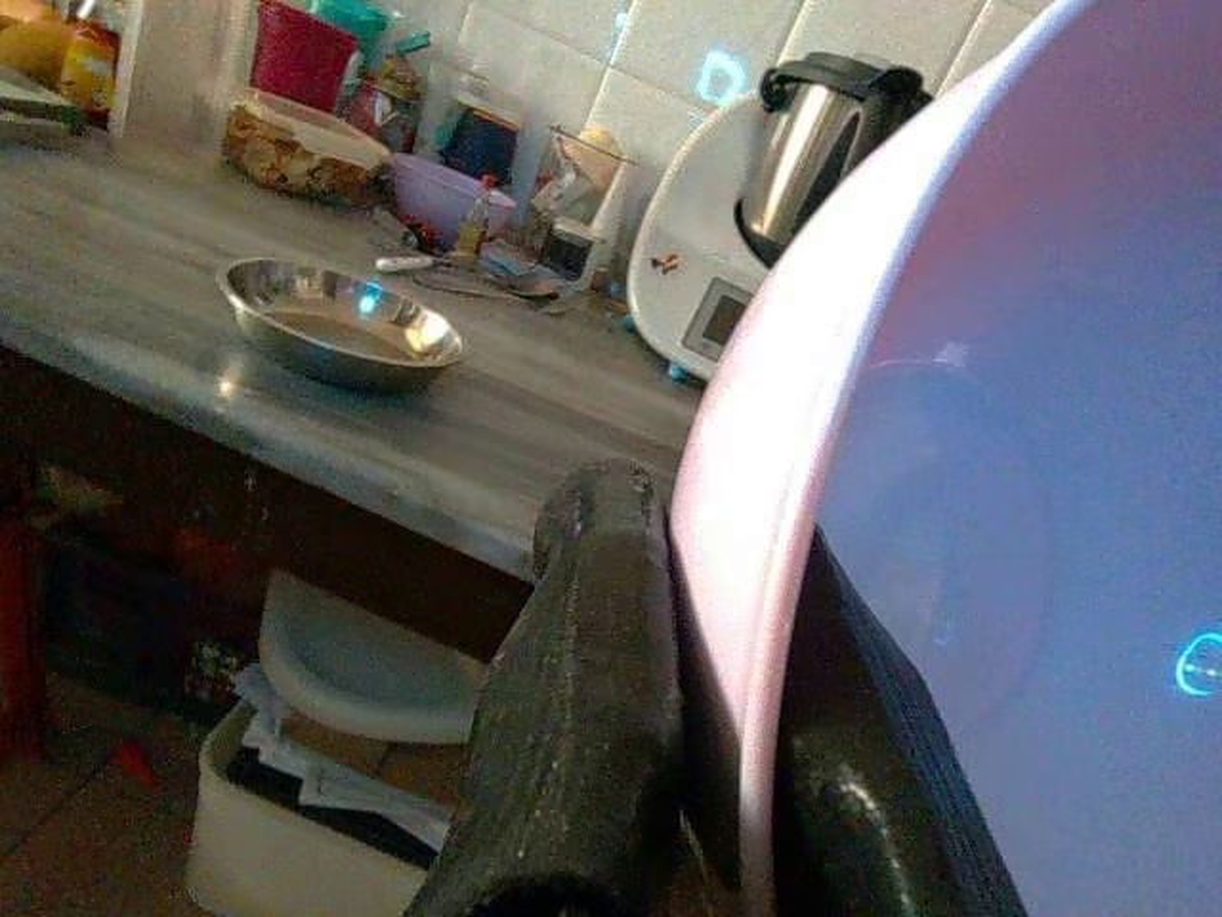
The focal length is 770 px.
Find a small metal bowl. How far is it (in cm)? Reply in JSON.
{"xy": [333, 325], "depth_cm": 48.4}
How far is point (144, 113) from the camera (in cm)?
66.7
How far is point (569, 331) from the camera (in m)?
0.76
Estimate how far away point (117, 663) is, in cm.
101.0
